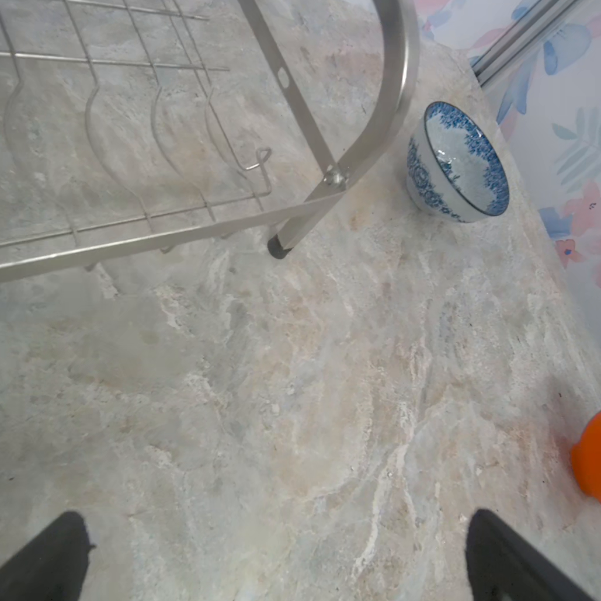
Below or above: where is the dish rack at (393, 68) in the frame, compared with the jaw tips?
above

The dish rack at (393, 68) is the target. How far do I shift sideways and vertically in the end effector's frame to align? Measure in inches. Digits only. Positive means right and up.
2.2, 3.9

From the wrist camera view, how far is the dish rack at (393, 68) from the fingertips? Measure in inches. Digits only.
7.3

